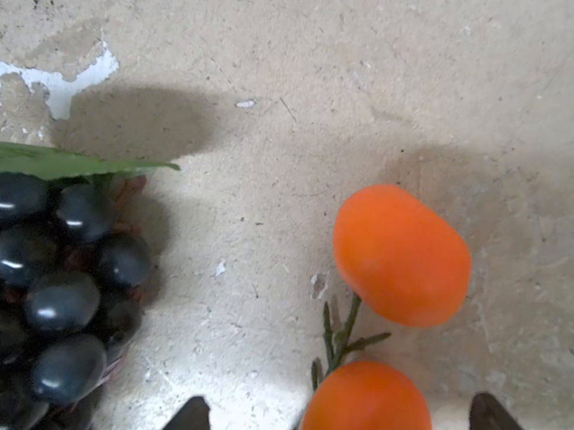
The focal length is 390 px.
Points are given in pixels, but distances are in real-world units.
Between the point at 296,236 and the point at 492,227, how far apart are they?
0.071 m

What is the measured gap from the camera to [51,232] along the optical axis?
0.131 metres

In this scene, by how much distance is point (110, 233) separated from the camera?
0.141m

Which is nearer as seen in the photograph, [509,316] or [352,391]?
[352,391]

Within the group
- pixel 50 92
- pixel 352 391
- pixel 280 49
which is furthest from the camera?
pixel 50 92

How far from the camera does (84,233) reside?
0.134m

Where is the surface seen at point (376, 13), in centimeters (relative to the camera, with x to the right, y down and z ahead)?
(3.5, -7.2, 14.3)

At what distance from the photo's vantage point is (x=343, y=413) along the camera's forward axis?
4.28 inches

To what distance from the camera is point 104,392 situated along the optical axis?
0.162m

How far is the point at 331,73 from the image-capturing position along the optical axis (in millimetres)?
147

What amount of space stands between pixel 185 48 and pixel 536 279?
0.155 metres

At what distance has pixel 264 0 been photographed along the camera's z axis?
0.502 ft

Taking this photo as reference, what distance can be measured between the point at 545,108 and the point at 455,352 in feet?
0.287

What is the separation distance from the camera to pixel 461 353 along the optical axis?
13.4cm

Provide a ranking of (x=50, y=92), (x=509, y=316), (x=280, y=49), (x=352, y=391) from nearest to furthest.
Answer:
1. (x=352, y=391)
2. (x=509, y=316)
3. (x=280, y=49)
4. (x=50, y=92)

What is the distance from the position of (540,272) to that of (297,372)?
9.3cm

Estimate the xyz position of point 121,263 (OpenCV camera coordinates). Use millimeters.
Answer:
(-52, 14, 136)

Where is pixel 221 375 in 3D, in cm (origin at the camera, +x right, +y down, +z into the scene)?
(-2.3, 5.5, 15.3)

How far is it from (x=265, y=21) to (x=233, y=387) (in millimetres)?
130

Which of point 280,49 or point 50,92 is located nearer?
point 280,49

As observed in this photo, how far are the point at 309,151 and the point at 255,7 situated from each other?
0.058 metres

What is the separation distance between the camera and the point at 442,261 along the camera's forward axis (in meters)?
0.100
